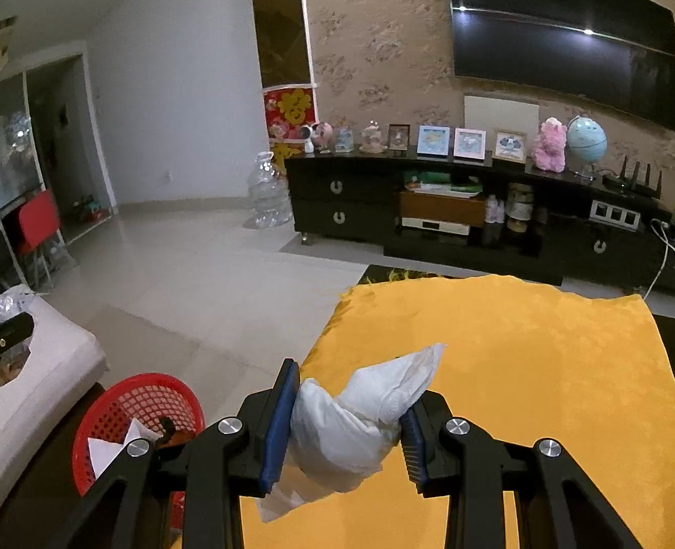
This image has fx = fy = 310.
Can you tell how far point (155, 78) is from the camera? 5.9 feet.
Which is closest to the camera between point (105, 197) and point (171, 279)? Point (171, 279).
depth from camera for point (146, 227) 7.1 feet.
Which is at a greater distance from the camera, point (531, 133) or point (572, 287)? Point (531, 133).
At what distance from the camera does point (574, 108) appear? 3.2 feet.
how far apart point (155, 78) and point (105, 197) 5.9 feet.
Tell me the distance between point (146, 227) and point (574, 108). 9.5 feet.
